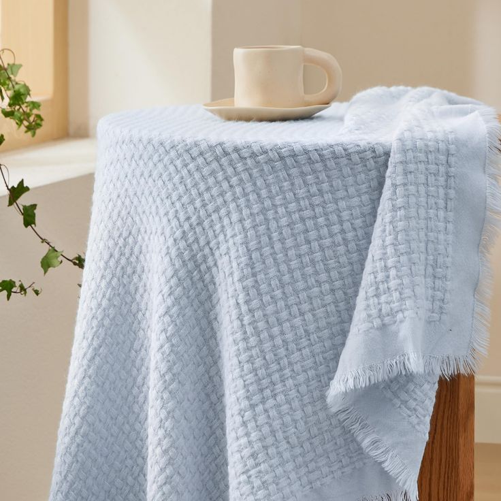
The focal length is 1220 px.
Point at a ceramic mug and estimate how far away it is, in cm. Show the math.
Pixel: (282, 76)
Edge pixels: (235, 76), (340, 77)
Apparent size = √((340 − 235)² + (77 − 76)²) = 105 px
Actual size ≈ 12.1 cm
Distance = focal length × actual size ÷ apparent size = 1220 × 12.1 ÷ 105 = 140.6 cm
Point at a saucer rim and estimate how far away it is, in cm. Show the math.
Pixel: (231, 105)
Edge pixels: (202, 105), (330, 105)
Apparent size = 330 − 202 = 128 px
Actual size ≈ 15.4 cm
Distance = focal length × actual size ÷ apparent size = 1220 × 15.4 ÷ 128 = 146.8 cm
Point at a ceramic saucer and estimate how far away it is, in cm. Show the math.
Pixel: (261, 112)
Edge pixels: (203, 107), (326, 108)
Apparent size = √((326 − 203)² + (108 − 107)²) = 123 px
Actual size ≈ 14.0 cm
Distance = focal length × actual size ÷ apparent size = 1220 × 14.0 ÷ 123 = 138.9 cm
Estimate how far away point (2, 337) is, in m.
1.623
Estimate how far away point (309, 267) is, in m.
1.192
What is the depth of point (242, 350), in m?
1.200
